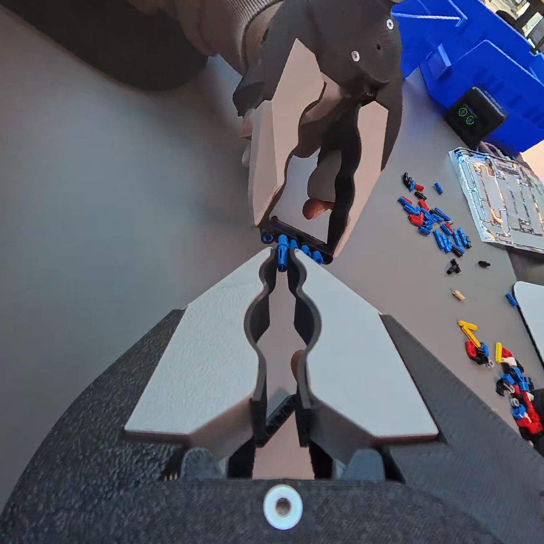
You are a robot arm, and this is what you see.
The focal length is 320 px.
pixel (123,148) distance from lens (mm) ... 236
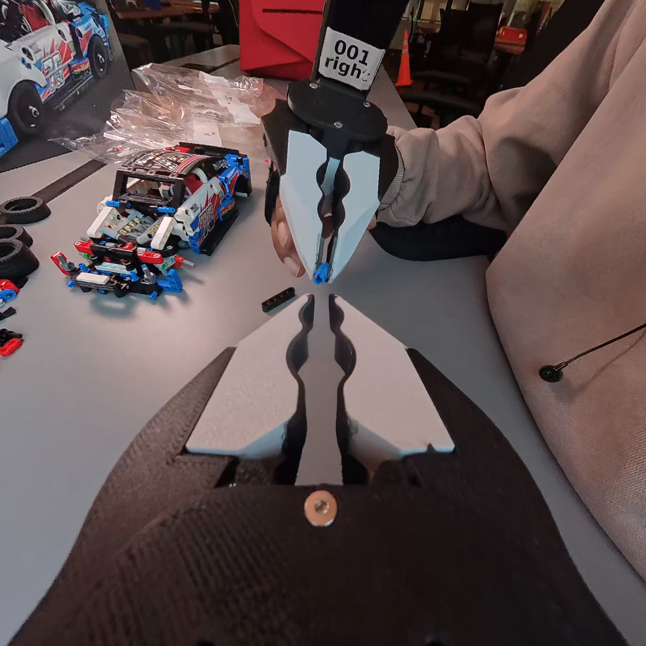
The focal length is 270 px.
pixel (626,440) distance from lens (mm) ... 153
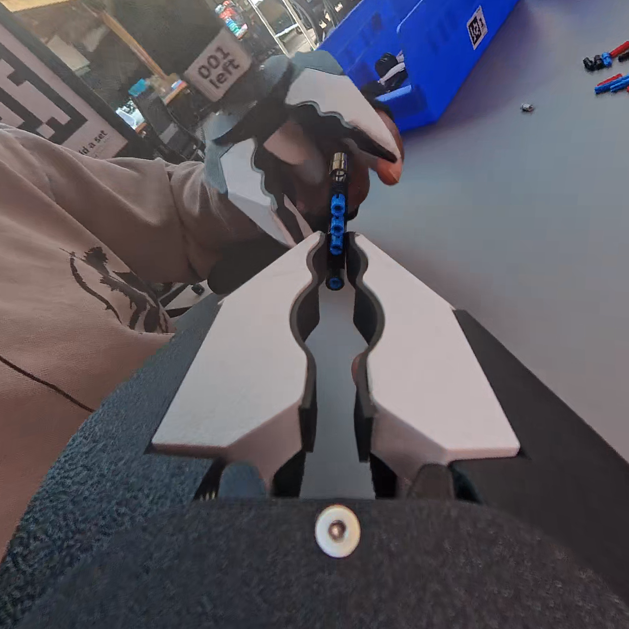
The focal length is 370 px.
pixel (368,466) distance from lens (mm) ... 209
